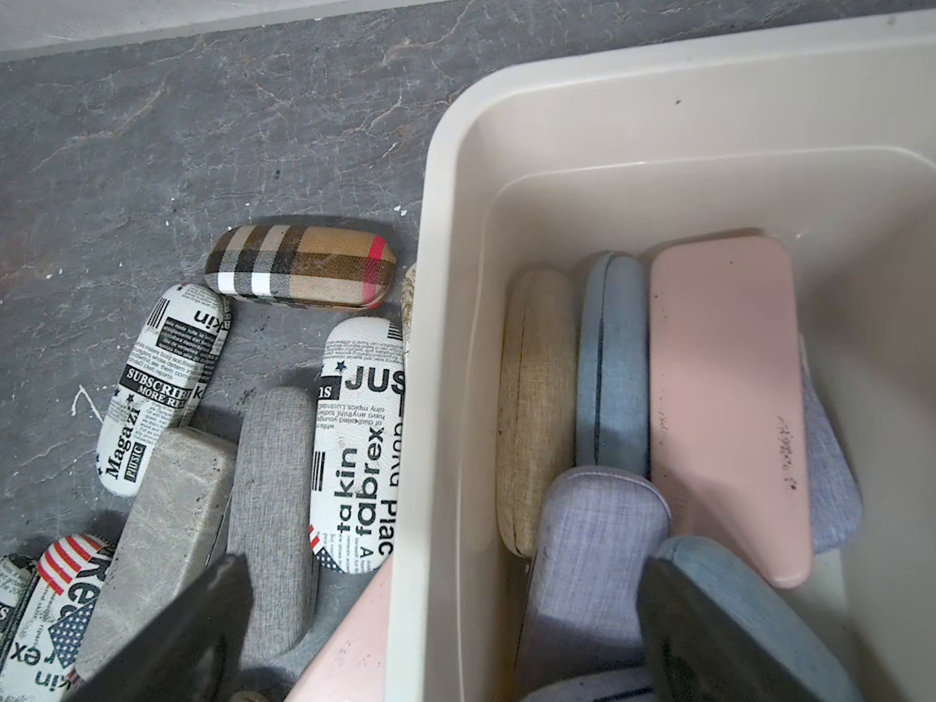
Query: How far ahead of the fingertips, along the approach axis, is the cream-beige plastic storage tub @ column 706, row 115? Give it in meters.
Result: 0.142 m
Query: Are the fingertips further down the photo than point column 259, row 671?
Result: no
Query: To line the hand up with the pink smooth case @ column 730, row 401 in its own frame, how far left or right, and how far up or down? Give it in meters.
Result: right: 0.143 m and down: 0.056 m
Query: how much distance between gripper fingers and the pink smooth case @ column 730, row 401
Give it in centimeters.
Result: 20.4 cm
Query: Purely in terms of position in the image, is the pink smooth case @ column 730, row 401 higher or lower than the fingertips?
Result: higher
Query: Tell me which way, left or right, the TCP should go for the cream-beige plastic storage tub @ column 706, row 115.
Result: right
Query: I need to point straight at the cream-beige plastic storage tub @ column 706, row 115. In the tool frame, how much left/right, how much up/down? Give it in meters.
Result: right: 0.104 m and up: 0.071 m
